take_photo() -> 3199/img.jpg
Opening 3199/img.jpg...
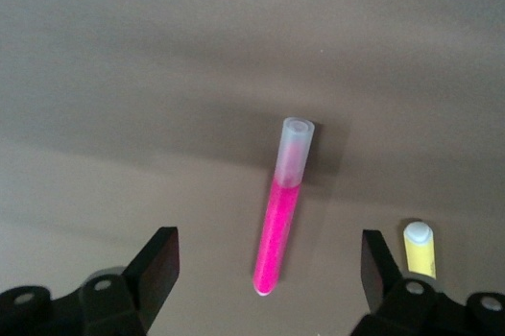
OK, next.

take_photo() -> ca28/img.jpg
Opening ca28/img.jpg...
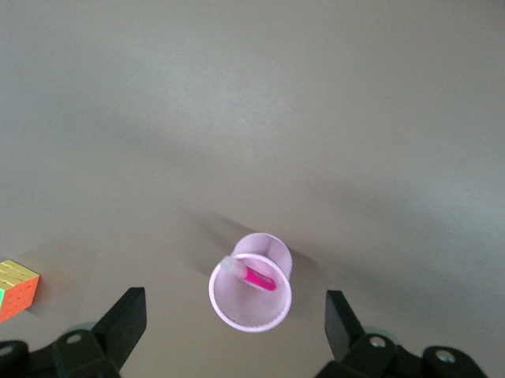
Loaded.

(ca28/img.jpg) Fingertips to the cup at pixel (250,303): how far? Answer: 231 mm.
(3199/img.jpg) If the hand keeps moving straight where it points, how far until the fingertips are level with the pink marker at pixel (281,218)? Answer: 48 mm.
